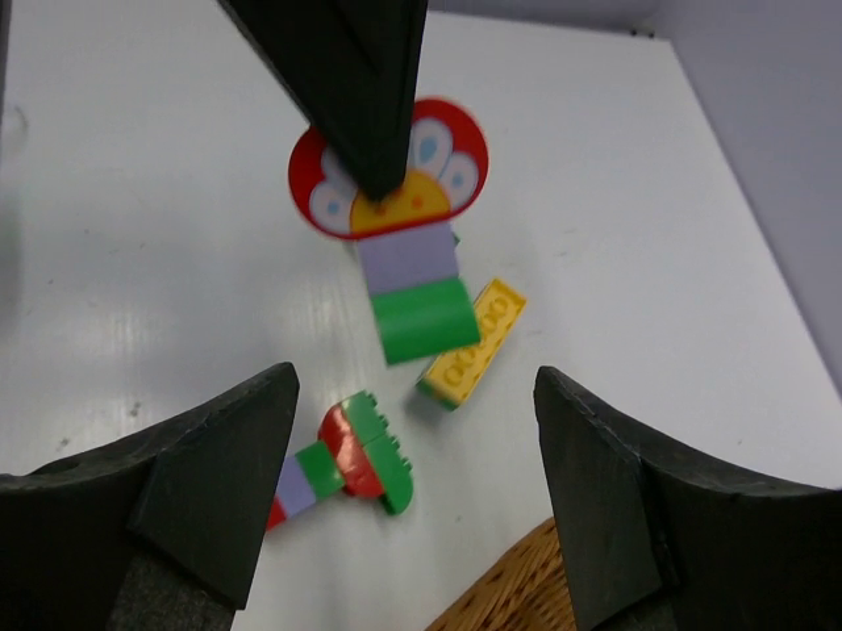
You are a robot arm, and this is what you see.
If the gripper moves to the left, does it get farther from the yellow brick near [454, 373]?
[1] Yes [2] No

[1] Yes

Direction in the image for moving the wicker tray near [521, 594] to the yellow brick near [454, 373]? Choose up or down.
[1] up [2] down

[1] up

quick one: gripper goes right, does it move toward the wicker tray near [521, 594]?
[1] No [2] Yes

[2] Yes

